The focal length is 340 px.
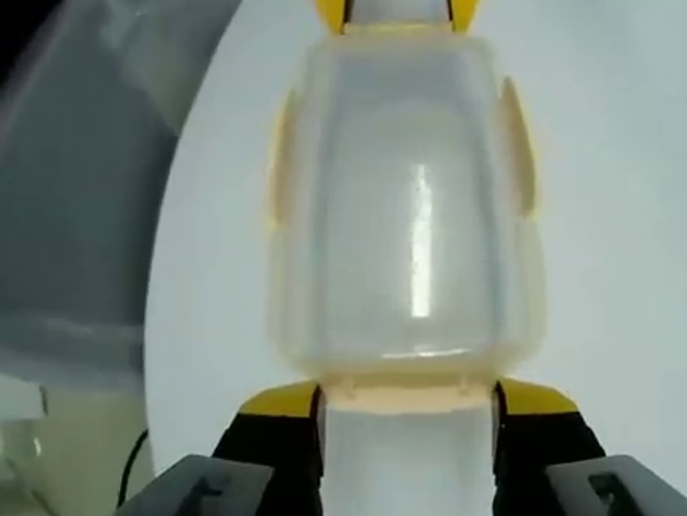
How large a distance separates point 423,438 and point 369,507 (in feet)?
0.20

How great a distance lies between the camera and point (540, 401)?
0.261 feet

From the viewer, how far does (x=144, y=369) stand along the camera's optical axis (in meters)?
0.23

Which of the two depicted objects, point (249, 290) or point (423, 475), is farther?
point (249, 290)

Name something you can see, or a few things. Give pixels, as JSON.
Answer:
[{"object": "clear plastic food container", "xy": [404, 205]}, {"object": "grey mesh chair", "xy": [64, 183]}]

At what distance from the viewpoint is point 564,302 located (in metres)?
0.17

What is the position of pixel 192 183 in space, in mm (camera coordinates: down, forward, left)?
(-55, 248, 123)

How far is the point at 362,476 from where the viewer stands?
0.585 feet

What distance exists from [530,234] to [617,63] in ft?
0.71

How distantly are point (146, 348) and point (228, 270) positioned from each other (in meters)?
0.10

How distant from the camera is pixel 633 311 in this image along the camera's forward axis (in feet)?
0.52

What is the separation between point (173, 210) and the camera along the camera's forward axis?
247 mm

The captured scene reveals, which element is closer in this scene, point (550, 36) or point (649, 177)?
point (649, 177)

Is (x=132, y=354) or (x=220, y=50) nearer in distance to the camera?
(x=132, y=354)

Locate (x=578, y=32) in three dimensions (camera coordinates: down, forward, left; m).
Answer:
(-0.218, 0.214, -0.220)

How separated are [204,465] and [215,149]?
0.24 meters

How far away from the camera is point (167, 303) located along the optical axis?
0.757 ft

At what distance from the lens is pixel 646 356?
0.15 m
